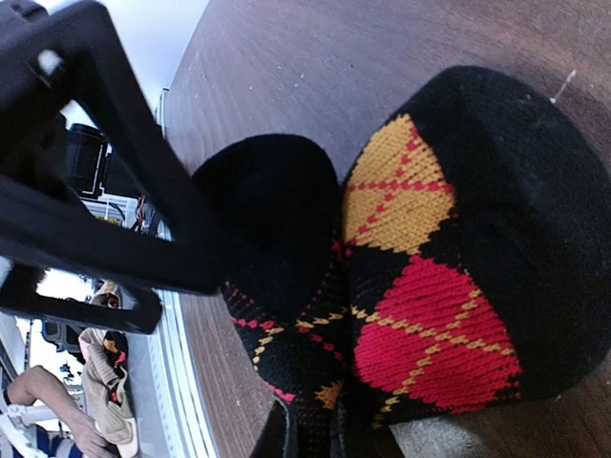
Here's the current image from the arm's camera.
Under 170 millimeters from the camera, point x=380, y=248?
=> yes
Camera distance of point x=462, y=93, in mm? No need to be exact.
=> 60 millimeters
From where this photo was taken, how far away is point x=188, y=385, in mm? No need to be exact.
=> 215 millimeters
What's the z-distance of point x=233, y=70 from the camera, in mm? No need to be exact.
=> 223 millimeters
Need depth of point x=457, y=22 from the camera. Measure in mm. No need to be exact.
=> 78 millimeters
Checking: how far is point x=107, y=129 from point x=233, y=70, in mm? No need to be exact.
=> 185 millimeters
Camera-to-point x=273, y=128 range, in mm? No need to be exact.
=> 157 millimeters
